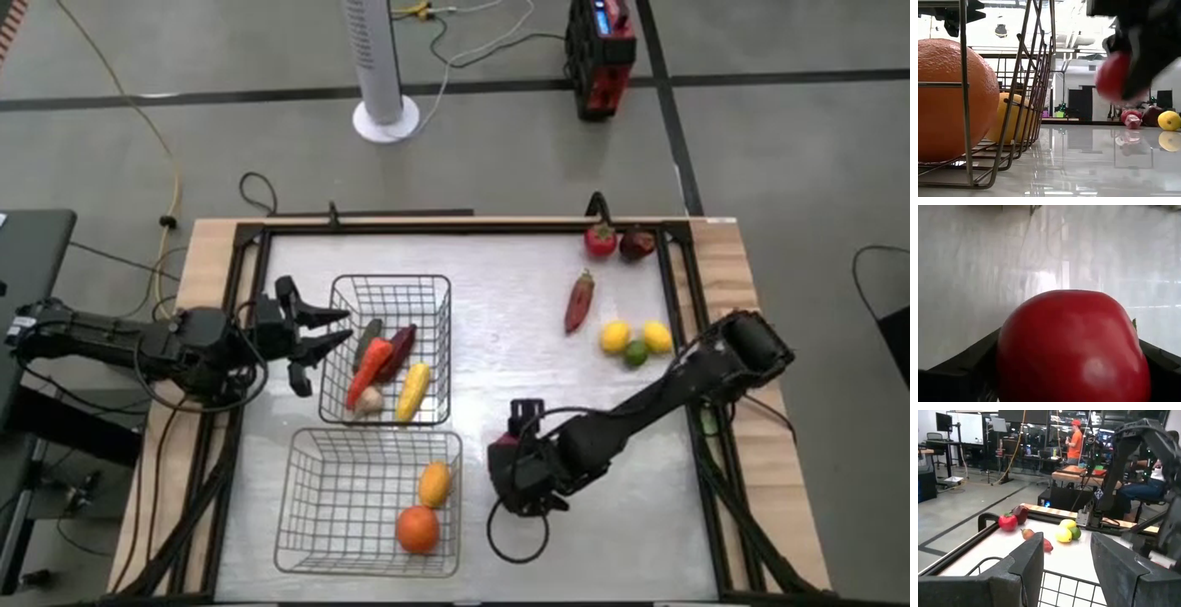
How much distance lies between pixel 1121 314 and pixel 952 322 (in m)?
0.13

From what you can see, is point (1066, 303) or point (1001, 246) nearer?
point (1066, 303)

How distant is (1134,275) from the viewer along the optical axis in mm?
198

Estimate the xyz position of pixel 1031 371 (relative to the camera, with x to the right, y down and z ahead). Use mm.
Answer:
(-6, 23, 60)

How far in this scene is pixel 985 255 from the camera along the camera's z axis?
15.5cm

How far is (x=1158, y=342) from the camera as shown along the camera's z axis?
20.5cm

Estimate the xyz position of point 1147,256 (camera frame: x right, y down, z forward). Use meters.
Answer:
(0.109, -0.053, 0.205)

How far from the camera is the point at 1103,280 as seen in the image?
187 mm

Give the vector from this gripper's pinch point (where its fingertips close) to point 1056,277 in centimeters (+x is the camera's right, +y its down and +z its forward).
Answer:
(0.2, -4.4, 6.3)

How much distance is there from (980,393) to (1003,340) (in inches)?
0.90

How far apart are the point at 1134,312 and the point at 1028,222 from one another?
14.4 centimetres

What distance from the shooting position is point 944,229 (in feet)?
0.48

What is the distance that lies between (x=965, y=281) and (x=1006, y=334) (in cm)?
10.1

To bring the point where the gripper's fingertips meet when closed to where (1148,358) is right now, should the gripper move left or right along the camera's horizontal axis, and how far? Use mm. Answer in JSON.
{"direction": "right", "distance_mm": 33}

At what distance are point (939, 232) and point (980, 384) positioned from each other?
13.7cm

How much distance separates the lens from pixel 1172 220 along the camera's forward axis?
21.6cm

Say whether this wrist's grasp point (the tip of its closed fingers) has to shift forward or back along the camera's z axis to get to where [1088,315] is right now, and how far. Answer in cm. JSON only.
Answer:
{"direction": "back", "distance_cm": 4.4}

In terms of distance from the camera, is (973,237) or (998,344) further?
(973,237)

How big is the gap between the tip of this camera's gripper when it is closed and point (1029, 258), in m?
0.09

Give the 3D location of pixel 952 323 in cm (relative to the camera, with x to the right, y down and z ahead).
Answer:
(-8.1, 1.7, 14.4)

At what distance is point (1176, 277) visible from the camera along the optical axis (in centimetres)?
21.5

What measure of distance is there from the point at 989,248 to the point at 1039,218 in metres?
0.06

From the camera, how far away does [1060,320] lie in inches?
2.51

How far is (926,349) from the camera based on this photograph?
5.40 inches

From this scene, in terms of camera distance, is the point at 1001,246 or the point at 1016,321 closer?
the point at 1016,321
